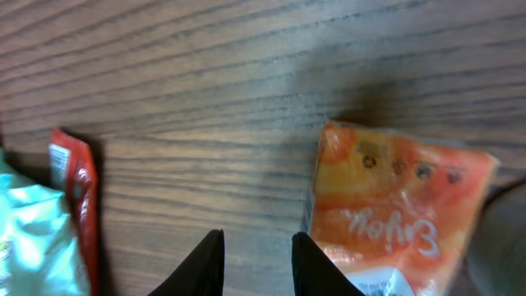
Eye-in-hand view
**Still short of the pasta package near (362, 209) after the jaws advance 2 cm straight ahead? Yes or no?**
No

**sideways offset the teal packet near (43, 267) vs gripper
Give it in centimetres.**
About 11.1 cm left.

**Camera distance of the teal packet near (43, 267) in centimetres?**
13.4 cm from the camera.

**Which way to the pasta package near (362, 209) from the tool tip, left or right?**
Right, that's it.

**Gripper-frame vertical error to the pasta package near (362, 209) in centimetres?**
That's 0.9 cm up, gripper frame.

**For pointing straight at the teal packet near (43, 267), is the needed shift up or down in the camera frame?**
Down from the camera's view.

